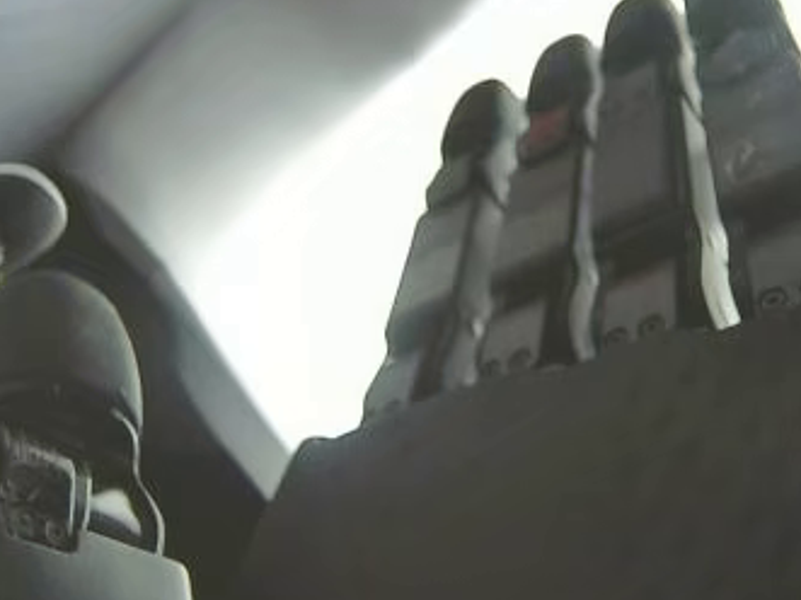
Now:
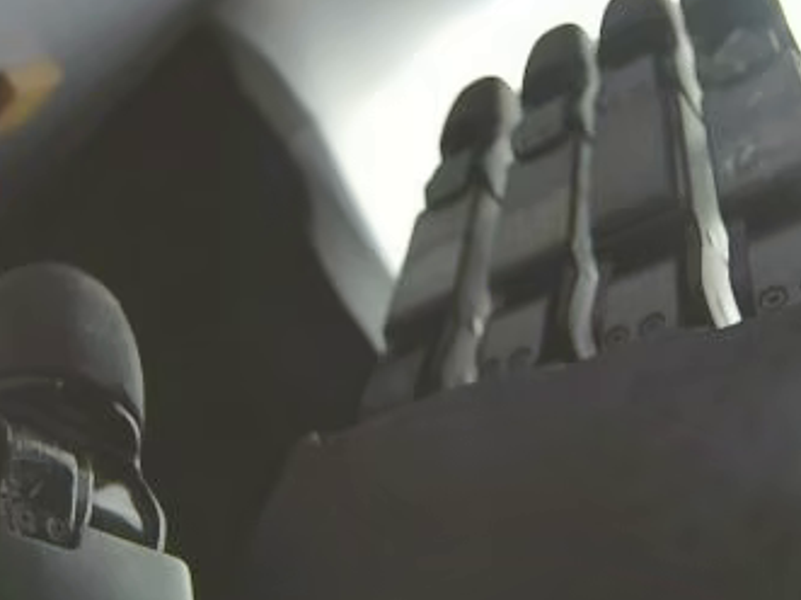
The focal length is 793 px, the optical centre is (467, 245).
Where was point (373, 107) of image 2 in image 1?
[221, 246]
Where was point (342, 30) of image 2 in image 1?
[183, 177]
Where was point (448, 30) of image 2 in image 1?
[284, 170]
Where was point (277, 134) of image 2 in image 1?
[137, 273]
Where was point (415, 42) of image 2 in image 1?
[253, 183]
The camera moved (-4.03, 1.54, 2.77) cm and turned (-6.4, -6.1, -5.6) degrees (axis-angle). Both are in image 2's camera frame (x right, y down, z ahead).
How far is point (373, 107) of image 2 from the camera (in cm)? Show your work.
Same point in image 1: (221, 246)
Lens distortion: small
With the camera's turn undone = (221, 246) rotated by (6.4, 6.1, 5.6) degrees = (315, 139)
Parallax in x = 315 - 373 = -58 px
Pixels from centre = 315 - 467 = -152 px
Depth = (focal length × move right - pixels from centre × move ahead) / parallax = (793 × (-4.03) - (-152) × 2.77) / (-58) = (-3195.79 - (-421.04)) / (-58) = -2774.75 / (-58) = 47.8 cm
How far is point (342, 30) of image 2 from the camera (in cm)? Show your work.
Same point in image 1: (183, 177)
Lens distortion: small
With the camera's turn undone = (183, 177) rotated by (6.4, 6.1, 5.6) degrees = (283, 67)
Parallax in x = 283 - 342 = -59 px
Pixels from centre = 283 - 467 = -184 px
Depth = (focal length × move right - pixels from centre × move ahead) / parallax = (793 × (-4.03) - (-184) × 2.77) / (-59) = (-3195.79 - (-509.68)) / (-59) = -2686.11 / (-59) = 45.5 cm
